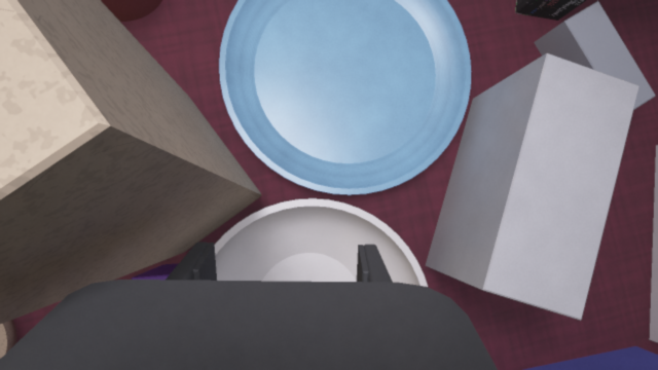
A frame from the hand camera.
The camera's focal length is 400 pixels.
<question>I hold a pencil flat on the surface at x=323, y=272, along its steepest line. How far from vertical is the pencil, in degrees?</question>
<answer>90</answer>
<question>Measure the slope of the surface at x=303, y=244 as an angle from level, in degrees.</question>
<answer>27</answer>
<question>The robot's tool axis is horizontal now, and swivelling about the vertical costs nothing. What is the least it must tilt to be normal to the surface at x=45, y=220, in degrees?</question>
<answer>0</answer>
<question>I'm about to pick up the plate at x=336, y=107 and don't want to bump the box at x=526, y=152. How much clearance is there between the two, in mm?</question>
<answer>8</answer>
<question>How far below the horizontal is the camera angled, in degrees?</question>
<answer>84</answer>
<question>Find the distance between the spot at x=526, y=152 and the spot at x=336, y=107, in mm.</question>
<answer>141</answer>
